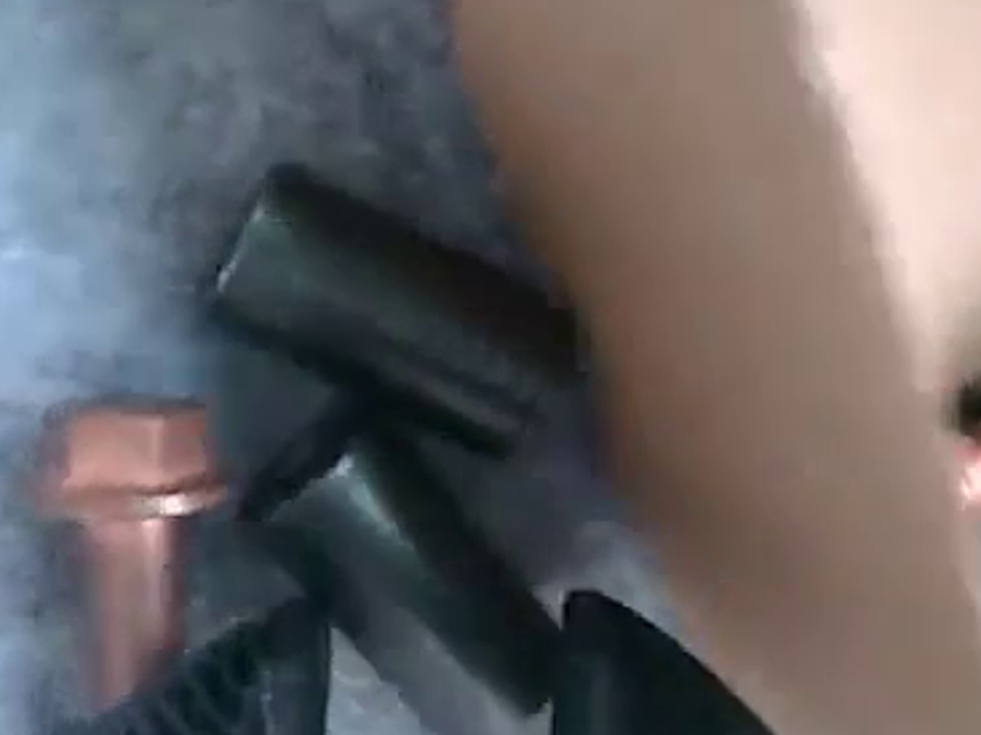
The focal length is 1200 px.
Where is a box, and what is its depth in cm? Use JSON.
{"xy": [939, 113], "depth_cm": 13.7}
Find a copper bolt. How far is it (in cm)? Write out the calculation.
Position in the image: (126, 471)
Opposite edges: (107, 406), (175, 651)
Size in the image = sqrt((175 - 107)^2 + (651 - 406)^2) = 254 px
True size: about 2.3 cm
Depth = focal length * true size / size in the image = 1200 * 2.3 / 254 = 10.9 cm
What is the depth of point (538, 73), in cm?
10.7
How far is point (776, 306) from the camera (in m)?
0.087
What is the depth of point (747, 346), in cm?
9.3
